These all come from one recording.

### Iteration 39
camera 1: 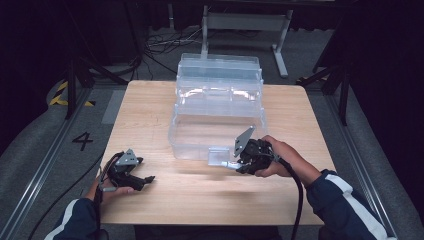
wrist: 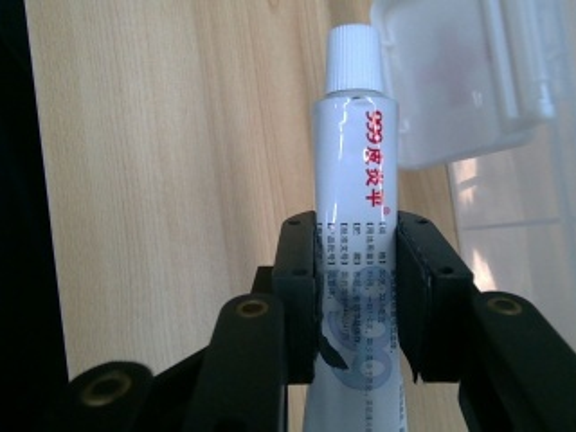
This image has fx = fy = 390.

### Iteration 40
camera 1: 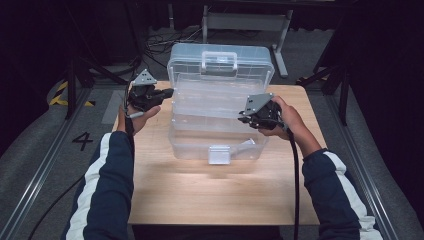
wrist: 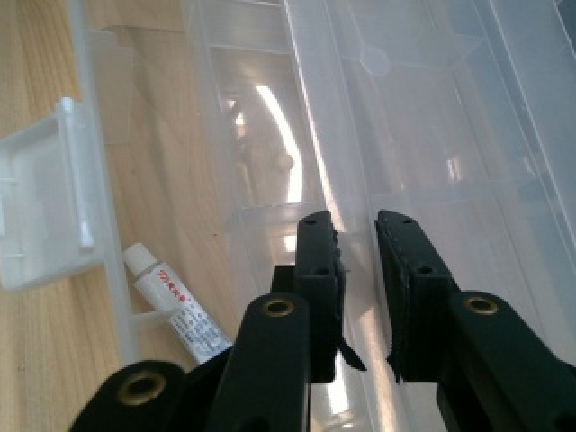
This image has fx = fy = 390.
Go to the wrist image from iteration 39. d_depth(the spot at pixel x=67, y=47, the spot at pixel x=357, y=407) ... 11.9 cm
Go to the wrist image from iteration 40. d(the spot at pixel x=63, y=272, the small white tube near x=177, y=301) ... 7.4 cm
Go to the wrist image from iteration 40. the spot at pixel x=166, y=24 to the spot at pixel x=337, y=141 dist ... 22.5 cm
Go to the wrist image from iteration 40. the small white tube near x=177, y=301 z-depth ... 22.7 cm
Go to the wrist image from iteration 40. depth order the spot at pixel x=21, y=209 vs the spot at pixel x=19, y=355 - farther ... The spot at pixel x=19, y=355
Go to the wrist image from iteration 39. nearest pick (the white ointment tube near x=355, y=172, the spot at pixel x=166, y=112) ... The white ointment tube near x=355, y=172
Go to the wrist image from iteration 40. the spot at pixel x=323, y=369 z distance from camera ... 8.0 cm
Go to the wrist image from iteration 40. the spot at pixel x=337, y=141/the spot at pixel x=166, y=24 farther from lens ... The spot at pixel x=166, y=24
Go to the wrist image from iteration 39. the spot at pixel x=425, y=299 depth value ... 7.4 cm
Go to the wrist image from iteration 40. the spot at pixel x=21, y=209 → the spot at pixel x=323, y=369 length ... 16.1 cm
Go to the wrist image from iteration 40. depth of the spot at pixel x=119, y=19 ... 29.1 cm
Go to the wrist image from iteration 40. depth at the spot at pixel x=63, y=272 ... 16.3 cm
